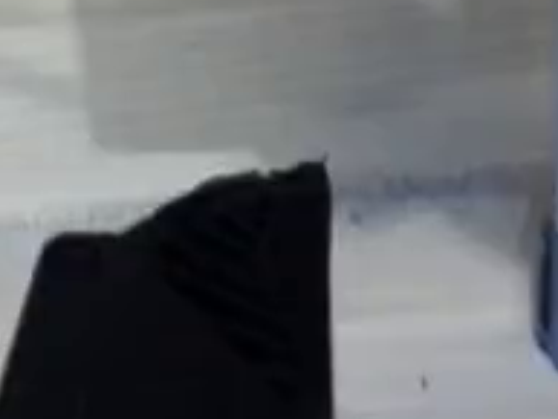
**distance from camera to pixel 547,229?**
Around 0.235 m.

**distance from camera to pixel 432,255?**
Around 0.246 m.

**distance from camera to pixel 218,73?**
Around 0.214 m.

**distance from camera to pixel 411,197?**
Around 0.235 m.

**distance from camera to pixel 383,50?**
Around 0.209 m.

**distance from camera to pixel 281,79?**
Around 0.215 m.

